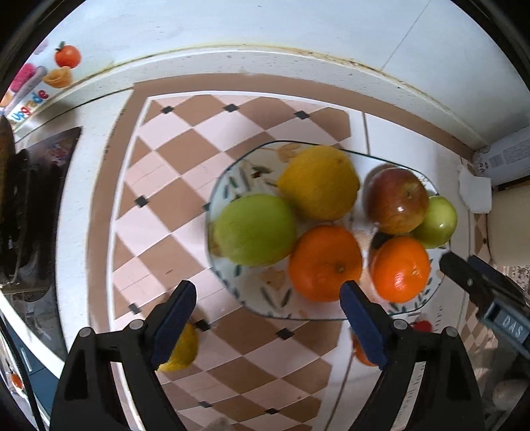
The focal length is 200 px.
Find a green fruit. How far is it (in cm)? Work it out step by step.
Position in the image: (254, 231)
Endpoints: (213, 233), (296, 227)
Apparent size = sqrt((296 - 213)^2 + (233 - 227)^2) = 83 px
Actual size: about 6.0 cm
Distance from the camera = focal length * actual size / apparent size = 200 * 6.0 / 83 = 14.5 cm
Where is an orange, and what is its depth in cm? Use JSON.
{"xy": [326, 258], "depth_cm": 13.9}
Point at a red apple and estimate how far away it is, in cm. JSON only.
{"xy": [396, 201], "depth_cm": 14.4}
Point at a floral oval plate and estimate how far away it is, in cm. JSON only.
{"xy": [264, 289], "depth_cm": 17.5}
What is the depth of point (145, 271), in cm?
18.5
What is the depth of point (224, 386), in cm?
17.6
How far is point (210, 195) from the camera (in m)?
0.196
